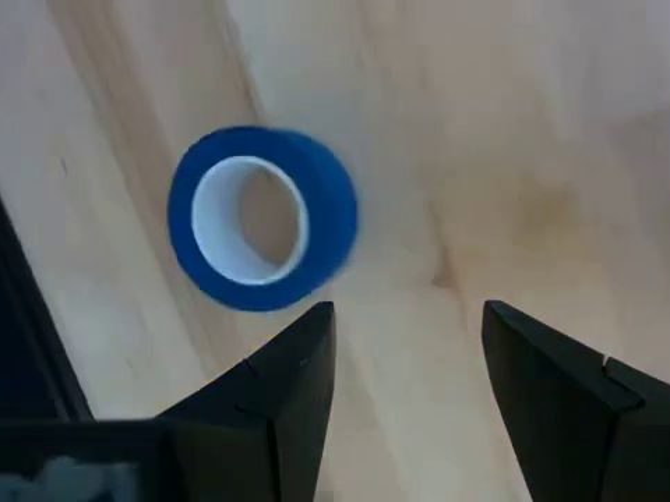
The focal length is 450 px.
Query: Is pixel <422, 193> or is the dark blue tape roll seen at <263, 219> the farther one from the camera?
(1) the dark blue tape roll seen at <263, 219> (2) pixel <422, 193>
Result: (1)
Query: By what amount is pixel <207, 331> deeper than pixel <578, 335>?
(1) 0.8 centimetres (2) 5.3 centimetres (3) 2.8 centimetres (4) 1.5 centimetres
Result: (2)
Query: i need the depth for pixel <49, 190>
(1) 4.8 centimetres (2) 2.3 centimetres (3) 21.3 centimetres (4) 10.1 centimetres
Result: (3)
